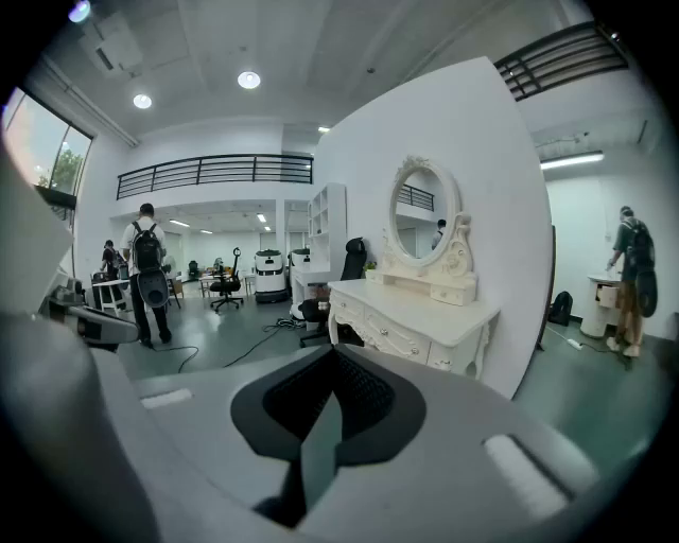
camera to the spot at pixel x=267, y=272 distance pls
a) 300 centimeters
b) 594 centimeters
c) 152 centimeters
a) 300 centimeters
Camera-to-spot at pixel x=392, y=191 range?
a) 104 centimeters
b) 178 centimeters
a) 104 centimeters
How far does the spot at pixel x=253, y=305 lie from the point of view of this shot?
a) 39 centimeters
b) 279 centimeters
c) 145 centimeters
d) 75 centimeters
b) 279 centimeters
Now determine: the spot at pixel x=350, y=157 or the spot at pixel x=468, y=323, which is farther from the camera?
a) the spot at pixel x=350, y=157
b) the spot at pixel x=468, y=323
a) the spot at pixel x=350, y=157
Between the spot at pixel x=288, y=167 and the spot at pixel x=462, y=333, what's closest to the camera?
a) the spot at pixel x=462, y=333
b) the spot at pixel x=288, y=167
a) the spot at pixel x=462, y=333
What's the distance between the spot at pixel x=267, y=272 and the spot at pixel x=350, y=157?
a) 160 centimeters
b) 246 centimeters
b) 246 centimeters
